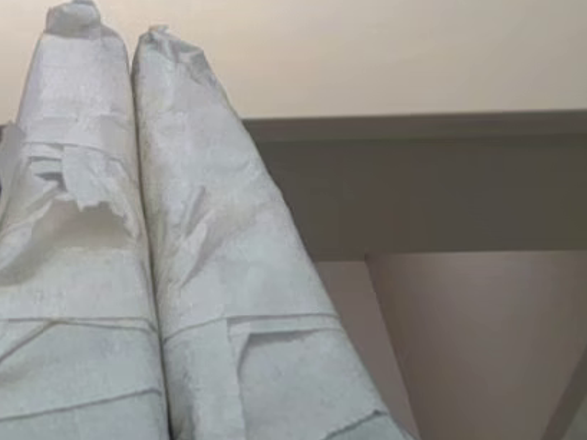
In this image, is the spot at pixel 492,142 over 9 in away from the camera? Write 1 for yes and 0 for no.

1

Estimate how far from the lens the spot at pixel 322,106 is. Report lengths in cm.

45 cm

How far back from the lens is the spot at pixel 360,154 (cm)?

47 cm

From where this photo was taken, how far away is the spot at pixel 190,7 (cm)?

50 cm

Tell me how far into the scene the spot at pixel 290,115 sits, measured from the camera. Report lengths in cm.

44 cm

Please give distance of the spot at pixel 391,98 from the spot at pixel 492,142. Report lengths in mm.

55 mm

